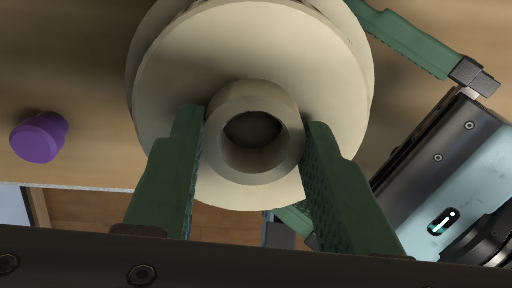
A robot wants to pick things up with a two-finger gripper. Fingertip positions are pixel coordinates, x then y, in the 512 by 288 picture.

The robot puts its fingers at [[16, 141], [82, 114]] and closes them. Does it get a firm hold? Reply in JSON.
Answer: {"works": true}

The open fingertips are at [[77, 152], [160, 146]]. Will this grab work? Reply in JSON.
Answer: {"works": false, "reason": "finger_hits_object"}

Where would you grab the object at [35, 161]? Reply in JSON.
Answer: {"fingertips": [[16, 104], [80, 150]]}

